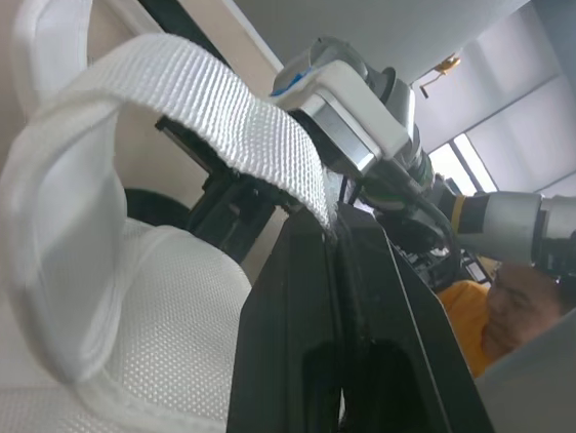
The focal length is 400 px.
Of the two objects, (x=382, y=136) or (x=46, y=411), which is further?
(x=382, y=136)

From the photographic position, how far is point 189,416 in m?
0.099

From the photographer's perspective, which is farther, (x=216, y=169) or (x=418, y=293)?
(x=216, y=169)

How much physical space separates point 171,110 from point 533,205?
13.50 inches

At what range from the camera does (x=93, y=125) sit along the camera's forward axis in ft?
0.205

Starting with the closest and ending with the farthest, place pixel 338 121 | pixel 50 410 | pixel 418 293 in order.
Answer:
pixel 418 293 → pixel 50 410 → pixel 338 121

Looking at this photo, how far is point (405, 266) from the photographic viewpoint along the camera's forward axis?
6.9cm

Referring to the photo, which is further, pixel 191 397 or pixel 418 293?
pixel 191 397

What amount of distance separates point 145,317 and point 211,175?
120 millimetres

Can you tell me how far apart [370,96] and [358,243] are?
4.49 inches

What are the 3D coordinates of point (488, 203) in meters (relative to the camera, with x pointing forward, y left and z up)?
(0.343, -0.172, 0.011)

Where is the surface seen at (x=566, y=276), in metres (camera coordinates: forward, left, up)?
(0.318, -0.221, -0.048)

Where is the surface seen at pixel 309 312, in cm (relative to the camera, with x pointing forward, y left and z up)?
(6.0, -0.3, -1.4)

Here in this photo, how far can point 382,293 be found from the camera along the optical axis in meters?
0.063

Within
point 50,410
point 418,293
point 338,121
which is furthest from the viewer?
point 338,121

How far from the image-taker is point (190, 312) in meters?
0.124

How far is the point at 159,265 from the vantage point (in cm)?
13.6

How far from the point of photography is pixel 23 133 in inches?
2.44

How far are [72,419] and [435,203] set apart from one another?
329 millimetres

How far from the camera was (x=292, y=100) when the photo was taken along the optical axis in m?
0.187

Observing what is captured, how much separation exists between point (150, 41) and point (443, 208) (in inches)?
13.19

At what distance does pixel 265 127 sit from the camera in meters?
0.076
